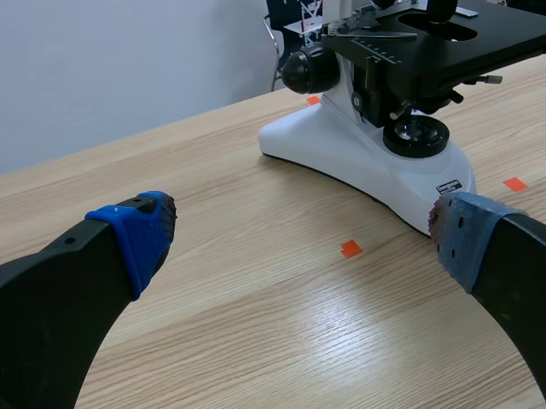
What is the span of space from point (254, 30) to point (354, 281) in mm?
1445

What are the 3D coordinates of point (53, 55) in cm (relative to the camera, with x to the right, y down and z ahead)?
(-75.8, -52.8, 113.0)

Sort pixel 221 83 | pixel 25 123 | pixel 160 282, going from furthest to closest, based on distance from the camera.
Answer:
pixel 221 83, pixel 25 123, pixel 160 282

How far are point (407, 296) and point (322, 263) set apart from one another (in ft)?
0.28

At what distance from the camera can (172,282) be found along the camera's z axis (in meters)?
0.36

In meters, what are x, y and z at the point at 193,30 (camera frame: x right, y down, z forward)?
(-0.328, -0.716, 1.320)

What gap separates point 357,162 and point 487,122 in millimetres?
250

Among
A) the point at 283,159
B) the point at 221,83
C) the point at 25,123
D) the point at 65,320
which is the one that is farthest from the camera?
the point at 221,83

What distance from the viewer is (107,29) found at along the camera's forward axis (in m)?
1.16

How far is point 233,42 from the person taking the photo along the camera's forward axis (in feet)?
4.73

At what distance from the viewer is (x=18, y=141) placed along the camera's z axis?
1.20m

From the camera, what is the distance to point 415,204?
327 millimetres

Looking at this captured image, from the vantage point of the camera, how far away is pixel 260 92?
5.382 ft

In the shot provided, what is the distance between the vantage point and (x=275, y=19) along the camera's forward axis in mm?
1295

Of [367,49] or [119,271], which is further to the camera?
[367,49]

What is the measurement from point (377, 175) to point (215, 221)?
197 mm

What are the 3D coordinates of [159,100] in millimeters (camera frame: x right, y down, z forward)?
(-484, -455, 1384)

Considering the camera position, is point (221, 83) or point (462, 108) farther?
point (221, 83)

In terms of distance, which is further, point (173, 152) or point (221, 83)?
point (221, 83)

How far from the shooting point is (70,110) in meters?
1.23

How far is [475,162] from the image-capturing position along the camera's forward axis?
423 mm

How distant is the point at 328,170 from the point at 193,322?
0.763 feet

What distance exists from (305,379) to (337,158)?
0.780ft
